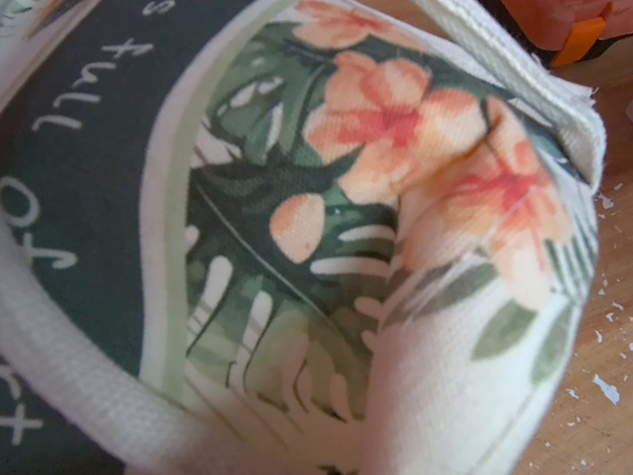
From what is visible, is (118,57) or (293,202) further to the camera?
(118,57)

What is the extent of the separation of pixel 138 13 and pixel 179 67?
0.093 ft

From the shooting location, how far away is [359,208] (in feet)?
0.32

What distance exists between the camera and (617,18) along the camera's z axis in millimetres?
327

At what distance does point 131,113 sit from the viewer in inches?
4.56

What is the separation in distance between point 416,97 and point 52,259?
0.10 meters

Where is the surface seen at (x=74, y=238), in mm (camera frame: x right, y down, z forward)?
(-59, 1, 107)

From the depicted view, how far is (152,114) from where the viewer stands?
0.12 m

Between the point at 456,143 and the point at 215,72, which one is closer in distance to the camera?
the point at 456,143

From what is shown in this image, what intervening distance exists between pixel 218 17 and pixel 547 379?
122mm

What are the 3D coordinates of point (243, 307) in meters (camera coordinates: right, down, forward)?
(-0.017, 0.016, 0.100)

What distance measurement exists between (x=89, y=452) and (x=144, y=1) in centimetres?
12.0

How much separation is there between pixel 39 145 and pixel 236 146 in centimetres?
5.3

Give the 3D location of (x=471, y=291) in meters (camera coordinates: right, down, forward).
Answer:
(0.028, 0.009, 0.070)

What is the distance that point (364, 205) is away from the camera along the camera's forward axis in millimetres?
97

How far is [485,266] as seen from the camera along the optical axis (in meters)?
0.07

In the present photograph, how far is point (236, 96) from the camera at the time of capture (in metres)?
0.11

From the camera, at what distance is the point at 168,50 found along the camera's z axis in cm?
12.2

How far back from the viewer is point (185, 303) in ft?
0.33

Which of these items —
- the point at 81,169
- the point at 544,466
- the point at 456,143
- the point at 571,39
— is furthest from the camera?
the point at 571,39

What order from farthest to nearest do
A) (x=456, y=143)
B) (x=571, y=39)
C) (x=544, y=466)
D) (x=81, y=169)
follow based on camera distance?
1. (x=571, y=39)
2. (x=544, y=466)
3. (x=81, y=169)
4. (x=456, y=143)

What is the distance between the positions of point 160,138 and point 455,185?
76 millimetres
